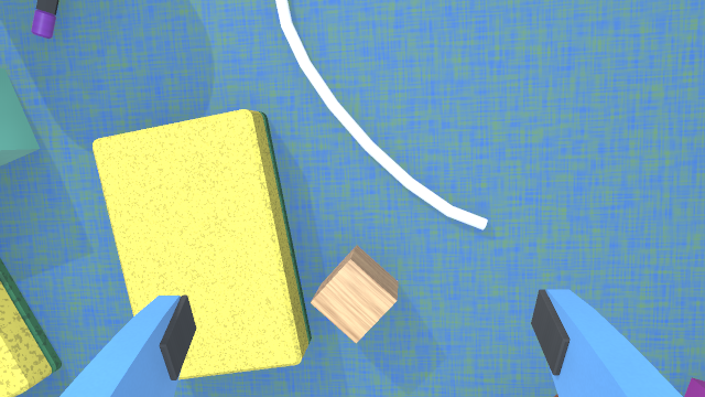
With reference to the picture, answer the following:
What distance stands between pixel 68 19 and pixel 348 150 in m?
0.146

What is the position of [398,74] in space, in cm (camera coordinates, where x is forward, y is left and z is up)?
(21.0, -2.0, 5.5)

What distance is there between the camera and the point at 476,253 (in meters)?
0.216

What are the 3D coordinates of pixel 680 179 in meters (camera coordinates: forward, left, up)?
(0.202, -0.140, 0.008)

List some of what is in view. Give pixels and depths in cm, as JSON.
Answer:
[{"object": "sponge", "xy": [209, 237], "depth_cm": 20.4}, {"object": "cube", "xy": [356, 294], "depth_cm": 19.8}]

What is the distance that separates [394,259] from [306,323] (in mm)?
52

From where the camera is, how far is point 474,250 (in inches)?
8.51

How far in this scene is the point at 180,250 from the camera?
0.206 metres

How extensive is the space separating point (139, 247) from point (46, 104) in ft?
0.294

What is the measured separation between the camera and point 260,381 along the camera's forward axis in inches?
9.32

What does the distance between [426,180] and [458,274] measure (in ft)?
0.150

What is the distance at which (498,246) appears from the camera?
21.5cm

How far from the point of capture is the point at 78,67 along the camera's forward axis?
0.226 meters

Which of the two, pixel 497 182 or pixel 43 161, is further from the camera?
pixel 43 161

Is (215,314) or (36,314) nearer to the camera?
(215,314)

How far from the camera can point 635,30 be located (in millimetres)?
197

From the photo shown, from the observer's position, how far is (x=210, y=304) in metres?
0.208
